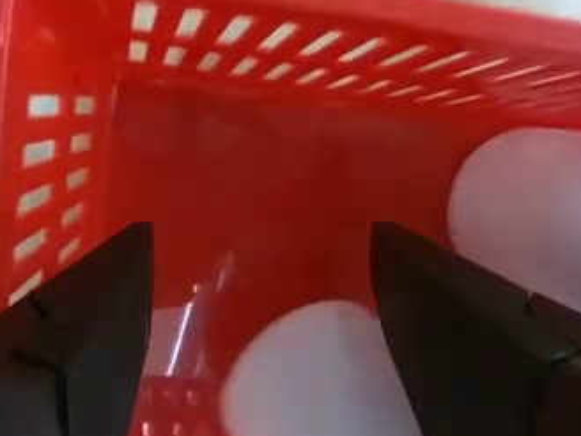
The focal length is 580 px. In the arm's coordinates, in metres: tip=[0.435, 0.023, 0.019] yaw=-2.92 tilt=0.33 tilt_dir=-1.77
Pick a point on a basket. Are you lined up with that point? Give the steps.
Basket: pixel (254, 105)
Going straight down, the gripper lands at: (258, 234)
Gap right in the image ≈ -0.002 m
Gap up in the image ≈ 0.028 m
Image right, in the arm's axes = (cos(yaw), sin(yaw)) = (cos(-2.92), sin(-2.92)) = (-0.976, -0.220)
Image up, in the arm's axes = (-sin(yaw), cos(yaw)) = (0.220, -0.976)
Move = gap right × image right + gap up × image up = -0.002 × (-0.976, -0.220) + 0.028 × (0.220, -0.976) = (0.008, -0.027) m
New position = tip + move = (0.435, 0.023) + (0.008, -0.027) = (0.443, -0.004) m
Length of the move = √(0.008² + (-0.027)²) = 0.028 m
Lined up (within 0.02 m)? 0.028 ≥ 0.02, so no
